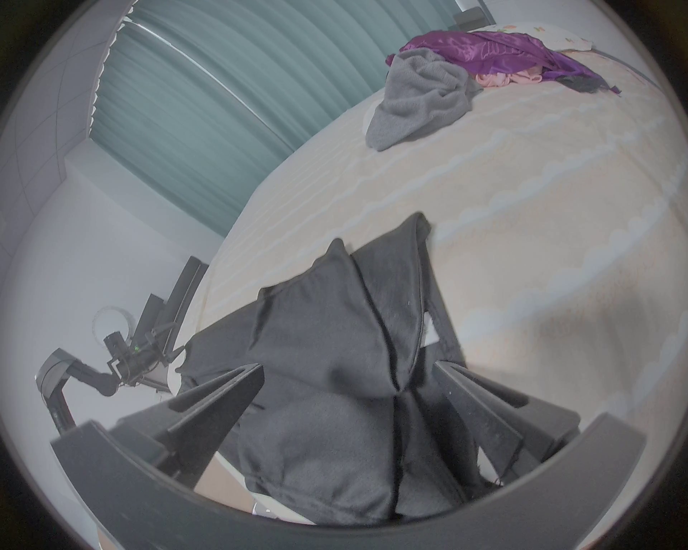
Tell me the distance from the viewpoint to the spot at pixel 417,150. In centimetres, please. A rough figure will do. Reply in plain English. Somewhere near 21 cm.
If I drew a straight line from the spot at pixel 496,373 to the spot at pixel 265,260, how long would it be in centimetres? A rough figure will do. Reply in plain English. approx 35 cm
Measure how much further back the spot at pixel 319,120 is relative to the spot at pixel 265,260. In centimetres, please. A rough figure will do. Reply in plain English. Approximately 83 cm.
